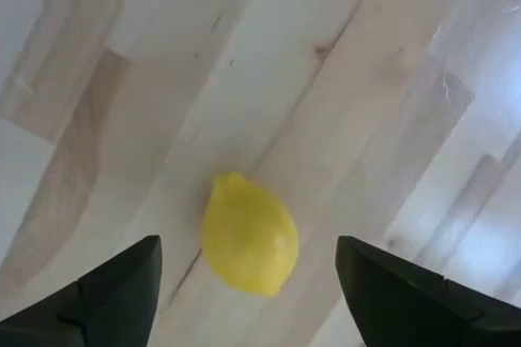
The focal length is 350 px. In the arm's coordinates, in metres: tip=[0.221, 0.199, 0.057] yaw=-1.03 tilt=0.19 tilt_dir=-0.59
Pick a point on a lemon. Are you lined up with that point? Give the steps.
Lemon: at (249, 235)
Where the gripper would land: (234, 209)
Error right in the picture: about 0.006 m
Error up in the picture: about -0.009 m
Picture right, in the arm's axes = (cos(yaw), sin(yaw)) = (cos(-1.03), sin(-1.03)) = (0.515, -0.857)
Picture up, in the arm's axes = (-sin(yaw), cos(yaw)) = (0.857, 0.515)
Move = error right * picture right + error up * picture up = 0.006 * (0.515, -0.857) + (-0.009) * (0.857, 0.515) = (-0.005, -0.010) m
Target = tip + move = (0.221, 0.199) + (-0.005, -0.010) = (0.216, 0.189) m
Length of the move = sqrt((-0.005)^2 + (-0.010)^2) = 0.011 m
Lined up (within 0.02 m)? 0.011 < 0.02, so yes
